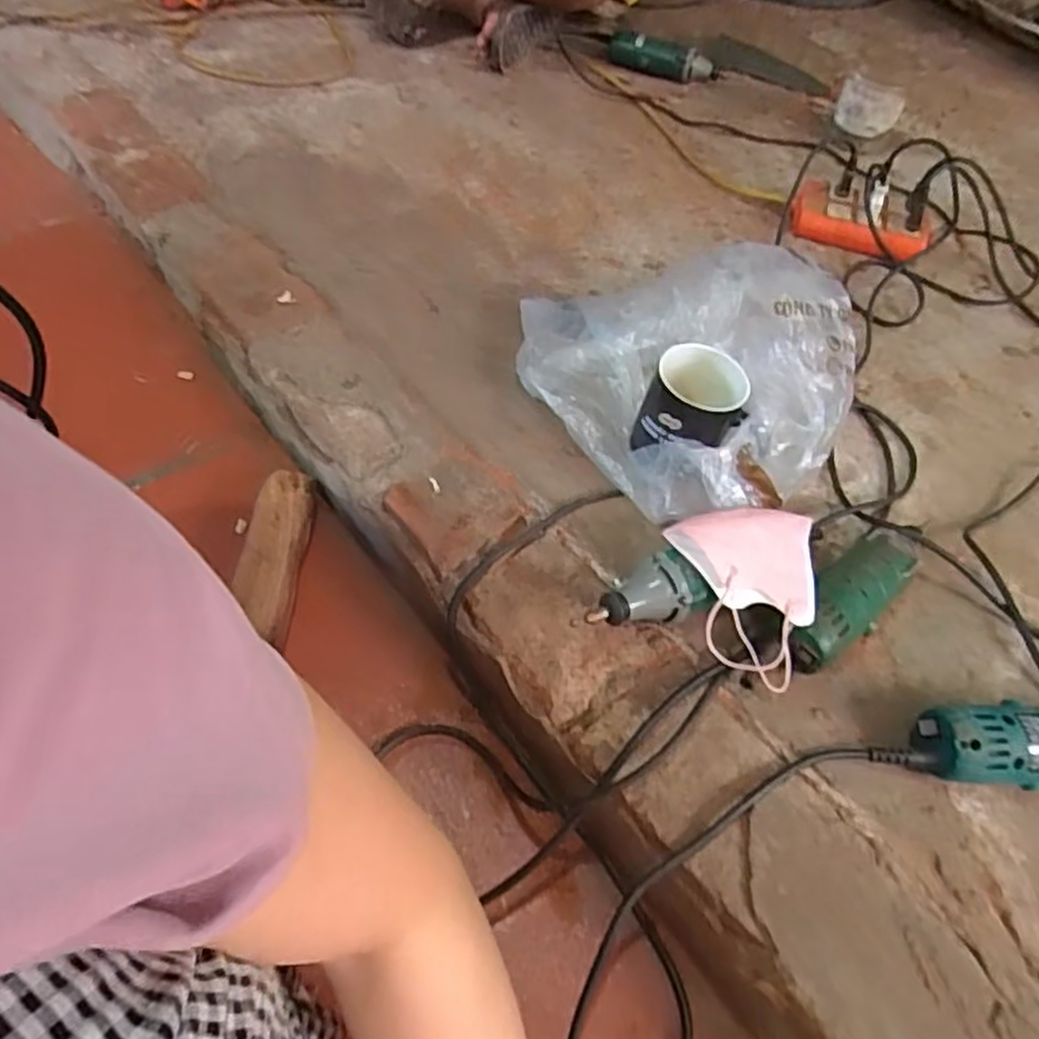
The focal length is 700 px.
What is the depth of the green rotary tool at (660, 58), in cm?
124.0
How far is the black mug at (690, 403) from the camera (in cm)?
62.8
